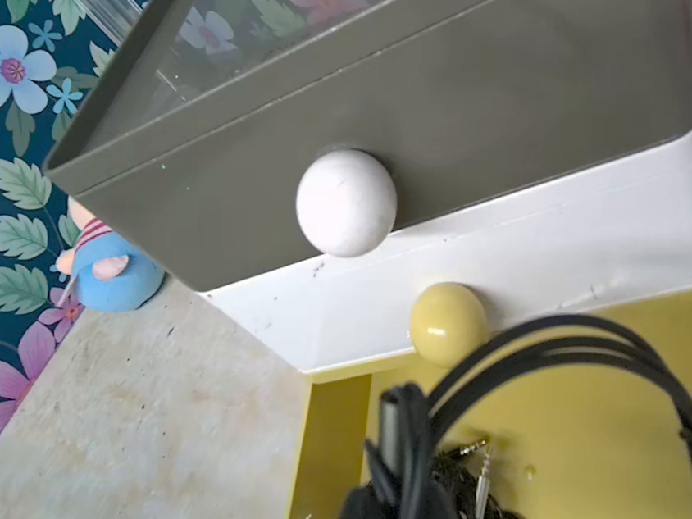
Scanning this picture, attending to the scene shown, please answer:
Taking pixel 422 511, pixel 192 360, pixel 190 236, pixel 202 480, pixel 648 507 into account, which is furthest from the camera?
pixel 192 360

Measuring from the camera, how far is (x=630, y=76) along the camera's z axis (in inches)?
5.01

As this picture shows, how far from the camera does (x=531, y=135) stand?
14.4 centimetres

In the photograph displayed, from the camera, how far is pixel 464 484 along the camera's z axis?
0.259 meters

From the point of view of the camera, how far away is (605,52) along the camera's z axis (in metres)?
0.123

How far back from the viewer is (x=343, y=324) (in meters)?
0.232

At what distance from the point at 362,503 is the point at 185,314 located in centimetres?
42.9

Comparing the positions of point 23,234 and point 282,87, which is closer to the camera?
point 282,87

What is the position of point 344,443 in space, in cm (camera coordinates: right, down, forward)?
(0.1, 8.9, 30.2)

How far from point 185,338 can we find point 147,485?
4.33 inches

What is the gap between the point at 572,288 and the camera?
0.194 meters

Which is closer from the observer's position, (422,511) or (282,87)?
(422,511)

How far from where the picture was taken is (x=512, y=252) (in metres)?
0.183

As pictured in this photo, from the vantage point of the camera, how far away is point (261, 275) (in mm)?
211

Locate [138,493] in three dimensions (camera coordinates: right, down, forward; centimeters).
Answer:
(-14.2, 14.9, 41.0)

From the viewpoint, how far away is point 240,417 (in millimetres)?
392

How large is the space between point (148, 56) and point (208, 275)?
3.58 inches

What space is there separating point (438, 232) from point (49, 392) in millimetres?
505

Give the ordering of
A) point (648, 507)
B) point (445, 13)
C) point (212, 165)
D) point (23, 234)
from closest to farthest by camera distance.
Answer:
point (445, 13) → point (212, 165) → point (648, 507) → point (23, 234)

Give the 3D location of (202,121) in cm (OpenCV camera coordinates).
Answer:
(-3.9, -3.7, 15.4)

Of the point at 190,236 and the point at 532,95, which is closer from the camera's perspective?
the point at 532,95

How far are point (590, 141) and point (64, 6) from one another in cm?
70.6

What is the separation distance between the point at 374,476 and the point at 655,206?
0.121 m
